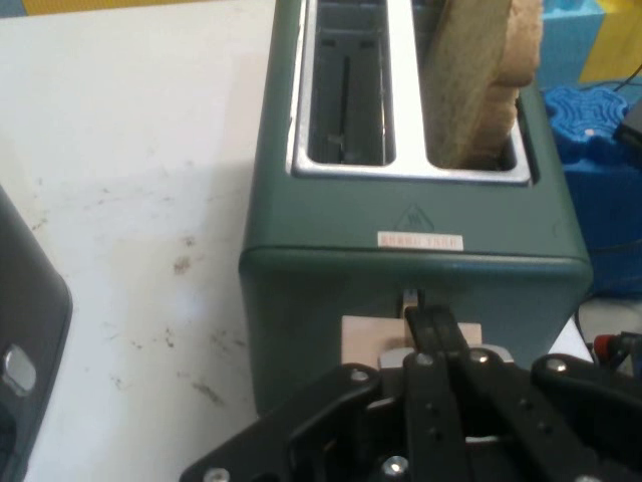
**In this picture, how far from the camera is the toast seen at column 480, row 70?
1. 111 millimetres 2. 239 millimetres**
2

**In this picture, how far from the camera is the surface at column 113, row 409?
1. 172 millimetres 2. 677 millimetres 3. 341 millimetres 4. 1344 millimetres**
3

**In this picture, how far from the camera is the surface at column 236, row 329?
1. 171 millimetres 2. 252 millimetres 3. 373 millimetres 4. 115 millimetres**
3

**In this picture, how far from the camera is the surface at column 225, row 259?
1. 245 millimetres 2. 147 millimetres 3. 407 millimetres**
3

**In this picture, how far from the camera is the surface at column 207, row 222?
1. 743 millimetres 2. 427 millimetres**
2

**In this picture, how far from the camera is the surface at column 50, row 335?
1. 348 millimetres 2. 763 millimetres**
1

